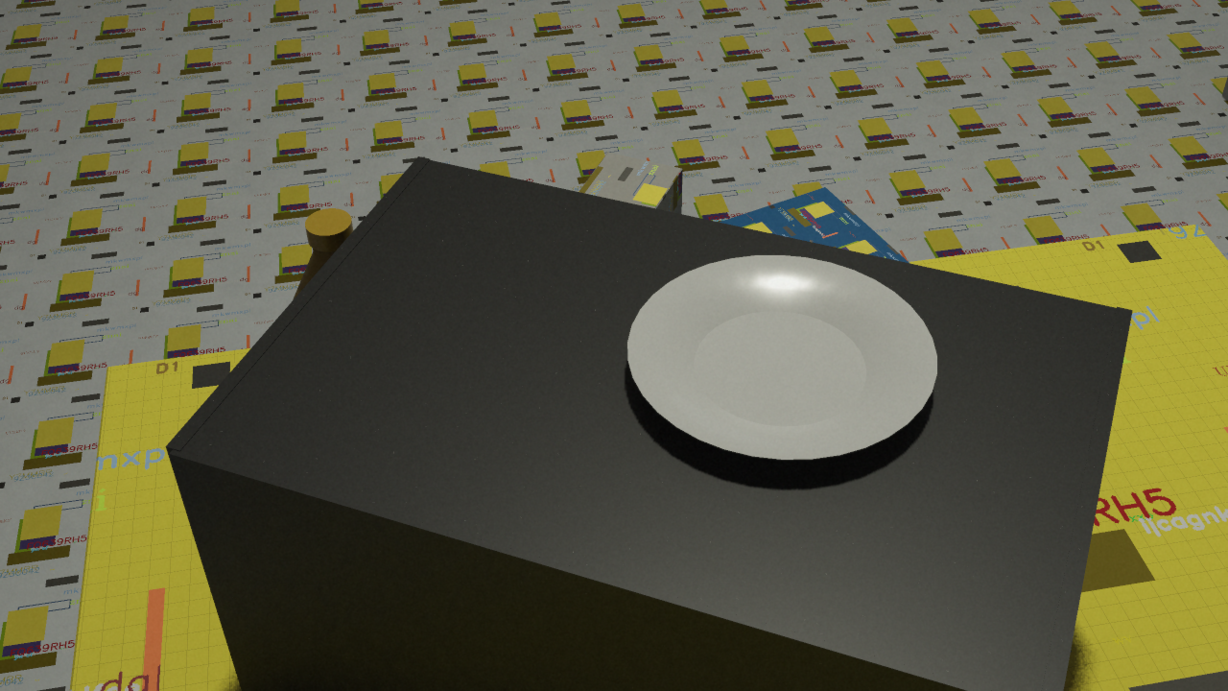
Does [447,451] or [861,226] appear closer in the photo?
[447,451]

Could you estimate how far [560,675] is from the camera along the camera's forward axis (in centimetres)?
73.7

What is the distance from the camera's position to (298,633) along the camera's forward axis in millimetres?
810

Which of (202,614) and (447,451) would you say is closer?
(447,451)

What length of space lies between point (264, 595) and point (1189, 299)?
809 mm

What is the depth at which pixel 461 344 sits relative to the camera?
2.639ft

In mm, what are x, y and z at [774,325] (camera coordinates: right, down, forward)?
(90, -11, 806)

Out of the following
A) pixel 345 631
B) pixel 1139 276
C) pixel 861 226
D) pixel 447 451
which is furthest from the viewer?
pixel 1139 276

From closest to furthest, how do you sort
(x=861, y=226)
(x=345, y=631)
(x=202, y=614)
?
(x=345, y=631), (x=202, y=614), (x=861, y=226)

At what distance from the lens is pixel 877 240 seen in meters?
1.114

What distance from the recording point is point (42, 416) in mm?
2144

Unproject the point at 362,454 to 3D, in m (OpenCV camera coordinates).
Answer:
(-0.130, 0.056, 0.740)

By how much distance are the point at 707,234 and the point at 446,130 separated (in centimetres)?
191.3

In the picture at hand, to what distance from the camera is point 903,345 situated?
779mm

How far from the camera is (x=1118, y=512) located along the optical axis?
1025mm

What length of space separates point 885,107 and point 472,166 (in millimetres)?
806

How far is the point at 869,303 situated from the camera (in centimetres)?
80.6

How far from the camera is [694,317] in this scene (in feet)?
2.640

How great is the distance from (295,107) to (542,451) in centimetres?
219.7

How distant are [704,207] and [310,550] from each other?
6.017ft

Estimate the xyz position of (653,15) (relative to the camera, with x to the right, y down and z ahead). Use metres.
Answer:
(0.085, -0.702, 3.048)

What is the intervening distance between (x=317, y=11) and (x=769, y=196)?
3.794 feet

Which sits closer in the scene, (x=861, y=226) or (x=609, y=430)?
(x=609, y=430)
